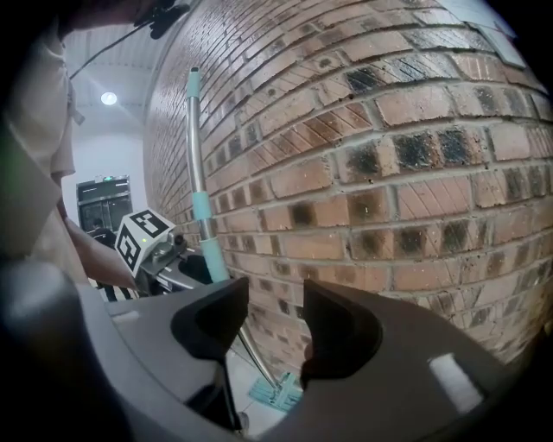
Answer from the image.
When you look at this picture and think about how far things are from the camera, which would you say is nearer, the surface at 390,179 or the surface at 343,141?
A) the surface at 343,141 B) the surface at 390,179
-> B)
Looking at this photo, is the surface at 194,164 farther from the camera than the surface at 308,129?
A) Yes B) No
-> B)
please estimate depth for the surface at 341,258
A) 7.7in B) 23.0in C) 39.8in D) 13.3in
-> A)
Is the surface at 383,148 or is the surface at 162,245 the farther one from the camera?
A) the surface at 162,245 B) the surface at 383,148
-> A)
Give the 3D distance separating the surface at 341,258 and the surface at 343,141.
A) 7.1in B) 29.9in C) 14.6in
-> A)
